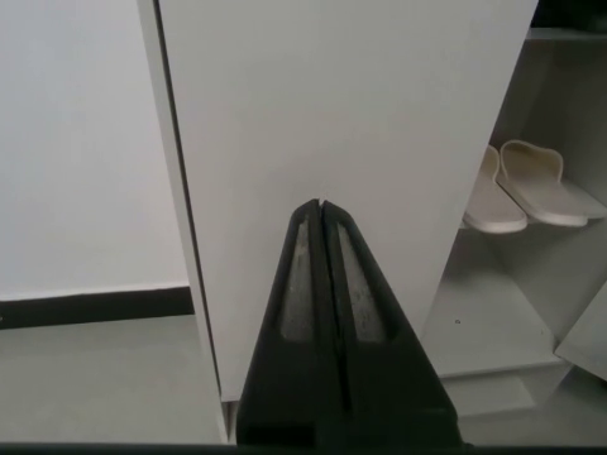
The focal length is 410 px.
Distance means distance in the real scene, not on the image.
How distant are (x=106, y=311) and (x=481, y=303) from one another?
64.8cm

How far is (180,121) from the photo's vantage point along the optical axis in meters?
0.289

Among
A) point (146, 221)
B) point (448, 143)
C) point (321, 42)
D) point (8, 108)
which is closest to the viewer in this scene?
point (321, 42)

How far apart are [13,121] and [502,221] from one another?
62.1 centimetres

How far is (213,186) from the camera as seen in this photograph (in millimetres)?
325

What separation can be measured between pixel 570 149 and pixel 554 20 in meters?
0.268

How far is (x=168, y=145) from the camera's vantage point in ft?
0.969

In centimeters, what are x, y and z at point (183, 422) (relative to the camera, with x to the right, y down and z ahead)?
(-18.7, 30.6, 63.1)

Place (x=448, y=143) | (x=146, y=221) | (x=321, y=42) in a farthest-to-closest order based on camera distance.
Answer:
(x=146, y=221) → (x=448, y=143) → (x=321, y=42)

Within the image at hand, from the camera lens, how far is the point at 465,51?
304 millimetres

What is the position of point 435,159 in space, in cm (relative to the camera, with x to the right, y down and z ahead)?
(11.2, -5.7, 35.3)

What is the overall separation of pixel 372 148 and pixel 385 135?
0.54 inches

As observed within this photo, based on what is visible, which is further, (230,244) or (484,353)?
(484,353)

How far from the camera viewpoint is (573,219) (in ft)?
1.571

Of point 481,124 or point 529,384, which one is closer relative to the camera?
point 481,124

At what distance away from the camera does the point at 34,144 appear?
1.796ft

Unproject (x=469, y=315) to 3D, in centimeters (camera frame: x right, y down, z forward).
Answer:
(25.8, 13.7, 64.5)

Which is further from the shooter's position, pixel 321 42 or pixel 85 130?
pixel 85 130

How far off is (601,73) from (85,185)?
708mm

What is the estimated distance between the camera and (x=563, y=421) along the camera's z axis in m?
0.668

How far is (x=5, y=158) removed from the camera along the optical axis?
55.1 centimetres

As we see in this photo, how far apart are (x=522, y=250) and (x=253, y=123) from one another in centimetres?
55.5

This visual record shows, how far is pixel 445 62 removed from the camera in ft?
1.003
